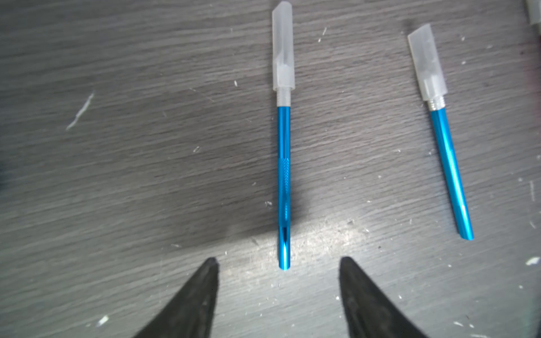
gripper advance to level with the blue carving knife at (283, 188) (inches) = 1.2
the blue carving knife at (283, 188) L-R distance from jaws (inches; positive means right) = 0.2
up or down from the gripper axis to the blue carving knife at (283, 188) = up
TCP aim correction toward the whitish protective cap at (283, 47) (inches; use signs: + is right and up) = 0.2, 3.7
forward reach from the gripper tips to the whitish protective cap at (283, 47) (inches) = 2.3
